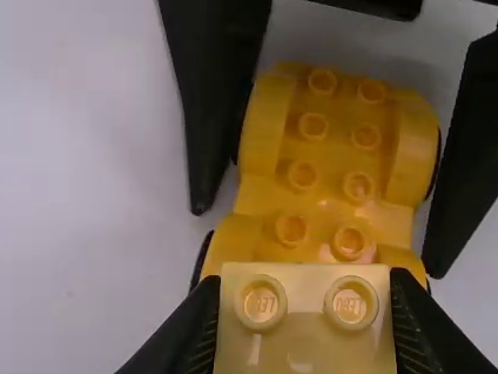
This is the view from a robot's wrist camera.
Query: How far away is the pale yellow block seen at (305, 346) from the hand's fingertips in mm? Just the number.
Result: 14
